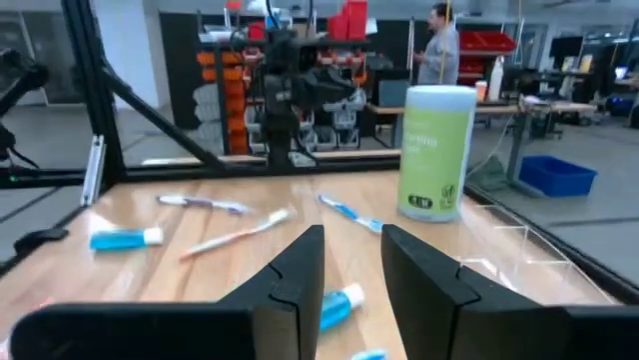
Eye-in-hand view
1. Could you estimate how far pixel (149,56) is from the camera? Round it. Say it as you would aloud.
One hundred eighty-two inches
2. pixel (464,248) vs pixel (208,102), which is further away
Pixel (208,102)
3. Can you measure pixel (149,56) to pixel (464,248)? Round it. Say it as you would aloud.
Two hundred eight inches
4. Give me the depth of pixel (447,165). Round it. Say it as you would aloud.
Twenty inches
